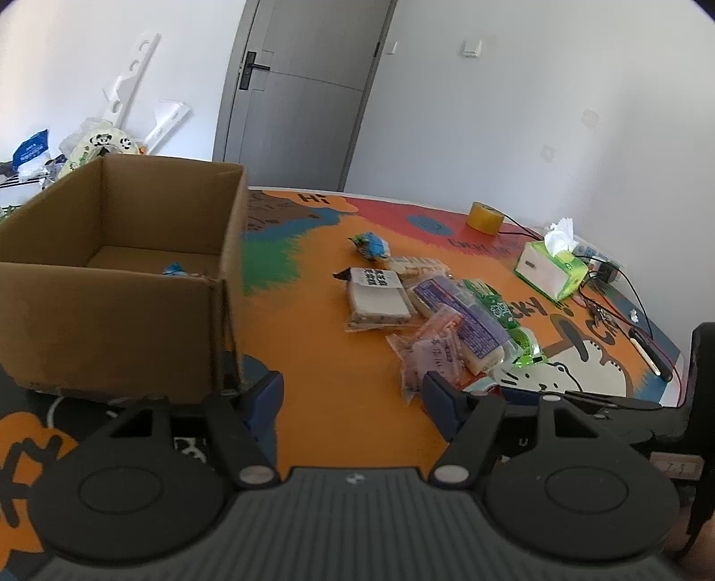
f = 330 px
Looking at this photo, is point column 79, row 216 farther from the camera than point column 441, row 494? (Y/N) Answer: Y
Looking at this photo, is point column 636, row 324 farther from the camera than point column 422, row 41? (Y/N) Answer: N
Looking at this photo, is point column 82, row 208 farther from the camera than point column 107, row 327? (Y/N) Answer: Y
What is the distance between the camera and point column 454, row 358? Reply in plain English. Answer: Roughly 243 mm.
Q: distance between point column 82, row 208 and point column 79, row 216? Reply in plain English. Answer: Close to 9 mm.
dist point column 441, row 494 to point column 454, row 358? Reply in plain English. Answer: About 199 mm.
